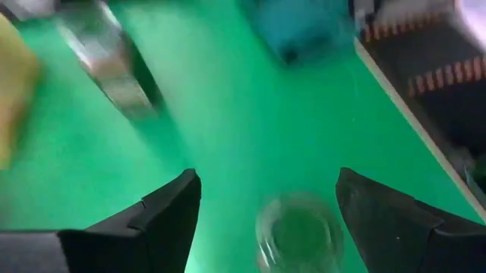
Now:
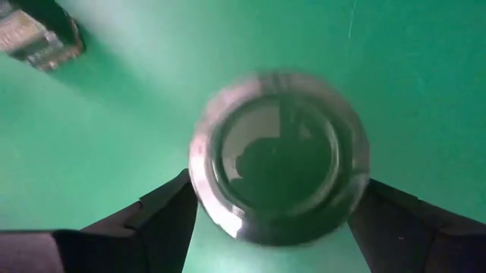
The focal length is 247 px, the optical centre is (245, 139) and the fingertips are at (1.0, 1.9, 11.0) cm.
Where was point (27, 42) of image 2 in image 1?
[132, 103]
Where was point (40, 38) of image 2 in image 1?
[141, 102]
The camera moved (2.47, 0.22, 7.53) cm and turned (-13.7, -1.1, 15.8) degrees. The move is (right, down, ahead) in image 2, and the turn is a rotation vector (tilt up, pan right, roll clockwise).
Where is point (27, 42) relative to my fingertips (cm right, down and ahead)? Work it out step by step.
In image 1: (132, 103)
Lens distortion: small
Corrected for the turn = (132, 103) rotated by (13.7, 1.1, -15.8) degrees = (118, 75)
Shift in x = 118 - 27 = 91 px
Pixels from centre = 118 - 245 = -127 px
Depth = (focal length * move right - pixels from centre * move ahead) / shift = (247 * 2.47 - (-127) * 7.53) / 91 = (610.09 - (-956.31)) / 91 = 1566.4 / 91 = 17.2 cm
Right of the camera ~ -15.3 cm
Down from the camera ~ -6.9 cm
Offset = (right, down, depth) - fingertips = (-15.3, -6.9, 17.2) - (1.0, 1.9, 11.0) = (-16.3, -8.8, 6.2) cm
Would closing now pinch that exact spot? no
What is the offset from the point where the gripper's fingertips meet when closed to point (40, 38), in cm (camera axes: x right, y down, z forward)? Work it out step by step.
In image 1: (141, 102)
Lens distortion: small
Corrected for the turn = (141, 102) rotated by (13.7, 1.1, -15.8) degrees = (127, 71)
Shift in x = 127 - 40 = 87 px
Pixels from centre = 127 - 245 = -118 px
Depth = (focal length * move right - pixels from centre * move ahead) / shift = (247 * 2.47 - (-118) * 7.53) / 87 = (610.09 - (-888.54)) / 87 = 1498.63 / 87 = 17.2 cm
Right of the camera ~ -14.5 cm
Down from the camera ~ -7.2 cm
Offset = (right, down, depth) - fingertips = (-14.5, -7.2, 17.2) - (1.0, 1.9, 11.0) = (-15.5, -9.1, 6.2) cm
Would closing now pinch that exact spot? no
